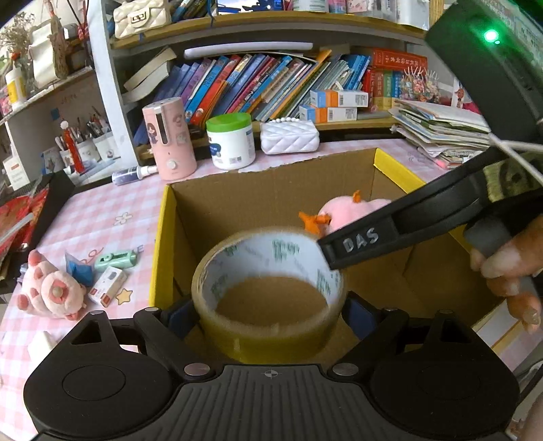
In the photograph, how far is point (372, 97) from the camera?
2.062ft

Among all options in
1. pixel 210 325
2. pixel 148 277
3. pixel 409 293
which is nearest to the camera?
pixel 210 325

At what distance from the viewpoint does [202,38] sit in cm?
47.5

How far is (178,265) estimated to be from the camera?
0.209 metres

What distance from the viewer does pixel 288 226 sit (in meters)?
0.314

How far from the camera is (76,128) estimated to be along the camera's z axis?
0.629 m

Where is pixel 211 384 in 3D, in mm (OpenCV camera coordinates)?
(-15, 37, 54)

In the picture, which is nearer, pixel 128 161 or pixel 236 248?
pixel 236 248

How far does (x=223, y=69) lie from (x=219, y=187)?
0.454 meters

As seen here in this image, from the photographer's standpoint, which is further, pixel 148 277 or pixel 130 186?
pixel 130 186

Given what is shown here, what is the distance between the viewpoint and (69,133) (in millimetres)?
434

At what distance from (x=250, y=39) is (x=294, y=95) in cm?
19.6

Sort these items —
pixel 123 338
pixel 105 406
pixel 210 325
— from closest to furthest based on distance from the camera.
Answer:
pixel 105 406 → pixel 123 338 → pixel 210 325

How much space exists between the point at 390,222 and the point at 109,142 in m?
0.809

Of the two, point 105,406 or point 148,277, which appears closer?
point 105,406

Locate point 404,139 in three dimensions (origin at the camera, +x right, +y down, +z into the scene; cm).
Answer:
(37.5, -26.8, 61.6)

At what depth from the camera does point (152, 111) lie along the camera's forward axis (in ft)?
1.320

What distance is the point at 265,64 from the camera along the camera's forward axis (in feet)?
1.748

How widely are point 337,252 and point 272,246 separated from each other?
0.041m

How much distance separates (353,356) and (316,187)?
240 mm

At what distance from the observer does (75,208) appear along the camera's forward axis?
0.474 m

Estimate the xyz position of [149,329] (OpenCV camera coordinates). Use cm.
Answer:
(-4.4, 3.4, 7.8)

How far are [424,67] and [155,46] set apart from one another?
793 millimetres
